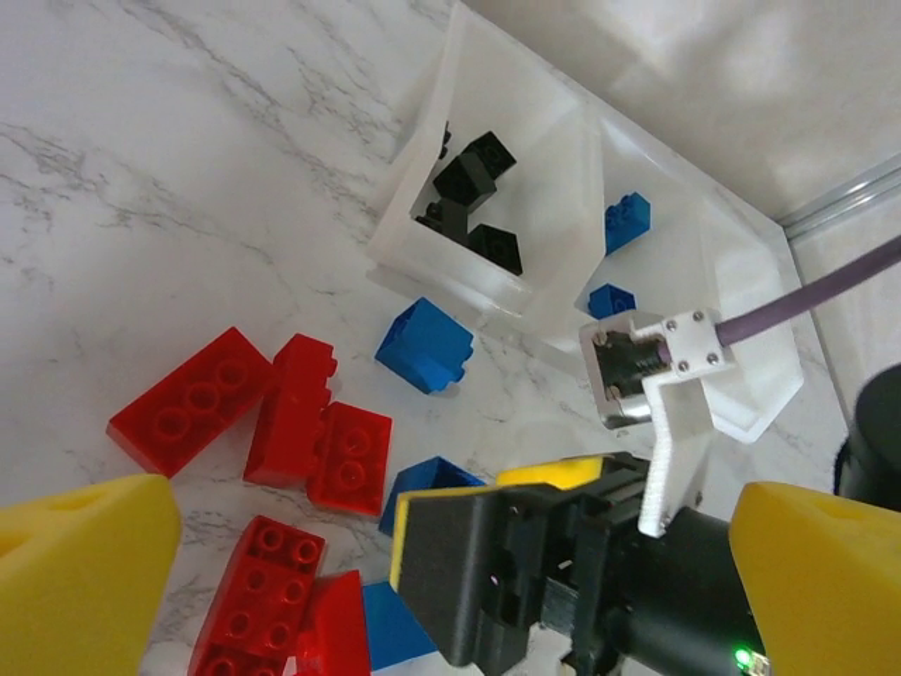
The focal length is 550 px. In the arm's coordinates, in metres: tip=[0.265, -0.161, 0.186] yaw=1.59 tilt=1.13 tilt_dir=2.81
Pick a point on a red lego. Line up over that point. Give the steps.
Red lego: pixel (173, 421)
Where the gripper would land: (201, 574)
Gap right in the image ~ -0.027 m
Gap up in the image ~ 0.055 m
Image right, in the arm's axes = (cos(yaw), sin(yaw)) = (cos(1.59), sin(1.59)) = (-0.019, 1.000)
Image up, in the arm's axes = (-sin(yaw), cos(yaw)) = (-1.000, -0.019)
Move = gap right * image right + gap up * image up = -0.027 * (-0.019, 1.000) + 0.055 * (-1.000, -0.019) = (-0.054, -0.028) m
Target = tip + move = (0.265, -0.161) + (-0.054, -0.028) = (0.211, -0.189) m
Length of the move = sqrt((-0.054)**2 + (-0.028)**2) = 0.061 m
Already lined up (within 0.02 m)? 0.061 >= 0.02, so no
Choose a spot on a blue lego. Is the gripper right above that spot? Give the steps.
Blue lego: pixel (427, 348)
Where the gripper would land: (201, 574)
Gap right in the image ~ 0.082 m
Gap up in the image ~ 0.115 m
Image right, in the arm's axes = (cos(yaw), sin(yaw)) = (cos(1.59), sin(1.59)) = (-0.019, 1.000)
Image up, in the arm's axes = (-sin(yaw), cos(yaw)) = (-1.000, -0.019)
Move = gap right * image right + gap up * image up = 0.082 * (-0.019, 1.000) + 0.115 * (-1.000, -0.019) = (-0.117, 0.080) m
Target = tip + move = (0.265, -0.161) + (-0.117, 0.080) = (0.148, -0.081) m
Length of the move = sqrt((-0.117)**2 + 0.080**2) = 0.142 m
Lined up (within 0.02 m)? 0.142 >= 0.02, so no
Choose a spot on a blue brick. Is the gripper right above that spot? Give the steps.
Blue brick: pixel (608, 302)
Where the gripper would land: (201, 574)
Gap right in the image ~ 0.242 m
Gap up in the image ~ 0.203 m
Image right, in the arm's axes = (cos(yaw), sin(yaw)) = (cos(1.59), sin(1.59)) = (-0.019, 1.000)
Image up, in the arm's axes = (-sin(yaw), cos(yaw)) = (-1.000, -0.019)
Move = gap right * image right + gap up * image up = 0.242 * (-0.019, 1.000) + 0.203 * (-1.000, -0.019) = (-0.208, 0.238) m
Target = tip + move = (0.265, -0.161) + (-0.208, 0.238) = (0.057, 0.077) m
Length of the move = sqrt((-0.208)**2 + 0.238**2) = 0.316 m
Lined up (within 0.02 m)? 0.316 >= 0.02, so no
